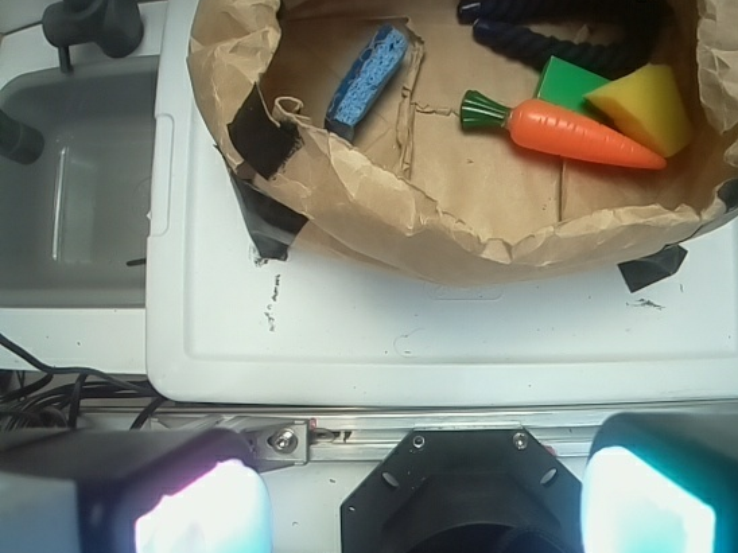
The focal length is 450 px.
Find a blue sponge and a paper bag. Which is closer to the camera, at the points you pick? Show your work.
Blue sponge: pixel (368, 77), depth ~ 26.5 cm
Paper bag: pixel (404, 213), depth ~ 16.0 cm
Compare the depths: 16.0 < 26.5
Closer: paper bag
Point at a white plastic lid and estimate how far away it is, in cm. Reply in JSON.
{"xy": [472, 335], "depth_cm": 28.3}
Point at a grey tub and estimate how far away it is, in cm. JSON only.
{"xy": [68, 187], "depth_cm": 31.0}
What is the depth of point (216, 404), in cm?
28.8
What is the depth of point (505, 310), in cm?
28.3
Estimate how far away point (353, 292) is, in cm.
28.6
